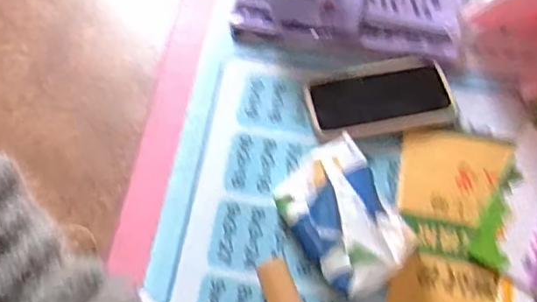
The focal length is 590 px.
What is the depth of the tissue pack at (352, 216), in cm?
51.7
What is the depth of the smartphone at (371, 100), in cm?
59.6
